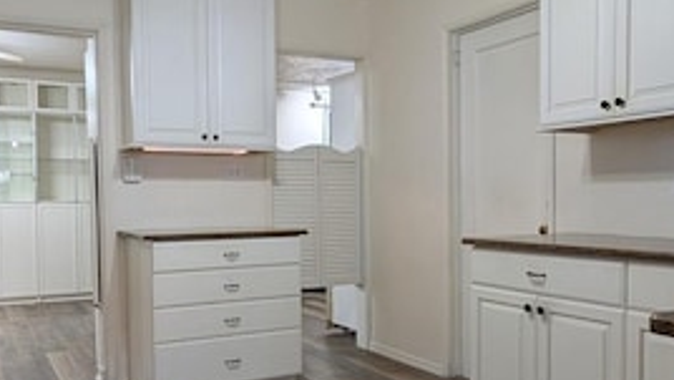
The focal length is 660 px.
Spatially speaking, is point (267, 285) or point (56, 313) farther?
point (56, 313)

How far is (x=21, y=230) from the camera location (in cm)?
617

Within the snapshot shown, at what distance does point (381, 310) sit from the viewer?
4.38 m

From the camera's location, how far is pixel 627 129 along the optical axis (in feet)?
9.11

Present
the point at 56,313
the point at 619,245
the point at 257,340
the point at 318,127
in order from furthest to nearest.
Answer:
the point at 318,127 → the point at 56,313 → the point at 257,340 → the point at 619,245

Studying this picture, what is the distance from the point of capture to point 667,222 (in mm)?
2614

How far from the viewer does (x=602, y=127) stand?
9.10 feet

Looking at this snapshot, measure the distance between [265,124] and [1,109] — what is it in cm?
369

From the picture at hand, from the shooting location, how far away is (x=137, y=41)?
3.51 metres

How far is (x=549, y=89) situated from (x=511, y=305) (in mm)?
913

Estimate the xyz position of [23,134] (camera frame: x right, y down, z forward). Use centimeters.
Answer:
(-309, -53, 639)

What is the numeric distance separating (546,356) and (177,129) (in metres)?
2.26

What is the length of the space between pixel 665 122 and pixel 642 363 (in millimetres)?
1038

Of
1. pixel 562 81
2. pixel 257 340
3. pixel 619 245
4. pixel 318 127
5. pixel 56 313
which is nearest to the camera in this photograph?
pixel 619 245

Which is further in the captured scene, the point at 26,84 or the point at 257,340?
the point at 26,84

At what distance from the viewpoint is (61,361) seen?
162 inches

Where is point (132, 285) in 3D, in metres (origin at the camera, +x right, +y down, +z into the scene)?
(-1.14, 0.54, 3.57)

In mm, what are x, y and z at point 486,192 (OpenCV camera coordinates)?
(820, 24, 3676)

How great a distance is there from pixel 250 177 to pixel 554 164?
186 centimetres

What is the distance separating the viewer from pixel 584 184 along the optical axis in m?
3.00

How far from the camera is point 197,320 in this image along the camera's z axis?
3323mm

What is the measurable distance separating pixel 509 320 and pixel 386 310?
6.09ft

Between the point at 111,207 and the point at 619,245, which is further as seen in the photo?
the point at 111,207
